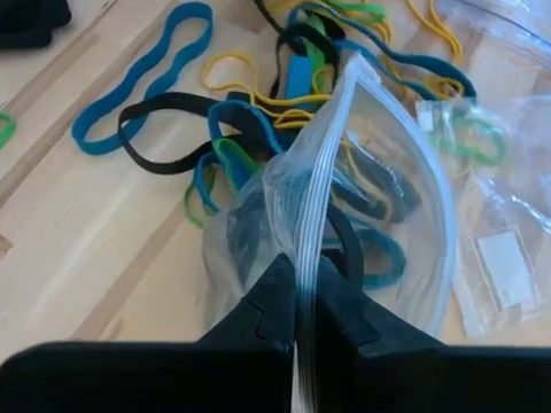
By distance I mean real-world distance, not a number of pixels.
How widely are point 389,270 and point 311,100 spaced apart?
0.414 feet

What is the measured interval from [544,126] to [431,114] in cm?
9.4

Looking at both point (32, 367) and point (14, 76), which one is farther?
point (14, 76)

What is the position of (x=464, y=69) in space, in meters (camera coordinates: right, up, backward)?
(0.157, 0.114, -0.319)

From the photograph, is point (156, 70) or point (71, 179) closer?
point (71, 179)

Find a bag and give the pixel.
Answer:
(340, 218)

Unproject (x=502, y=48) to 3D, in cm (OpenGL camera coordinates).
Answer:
(19.3, 13.5, -33.0)

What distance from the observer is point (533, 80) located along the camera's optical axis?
31.8 cm

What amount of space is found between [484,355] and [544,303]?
0.881ft

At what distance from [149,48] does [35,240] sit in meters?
0.179

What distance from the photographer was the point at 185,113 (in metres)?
0.285

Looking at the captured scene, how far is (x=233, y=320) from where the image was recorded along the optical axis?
0.066 metres

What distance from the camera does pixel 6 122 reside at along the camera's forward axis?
0.891 feet

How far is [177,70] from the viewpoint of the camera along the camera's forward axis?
0.969ft

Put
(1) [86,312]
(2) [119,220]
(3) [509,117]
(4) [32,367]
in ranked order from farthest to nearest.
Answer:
(3) [509,117] → (2) [119,220] → (1) [86,312] → (4) [32,367]

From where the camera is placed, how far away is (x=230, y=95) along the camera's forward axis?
0.911 ft

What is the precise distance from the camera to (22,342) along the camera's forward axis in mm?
217

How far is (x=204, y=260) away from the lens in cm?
24.2
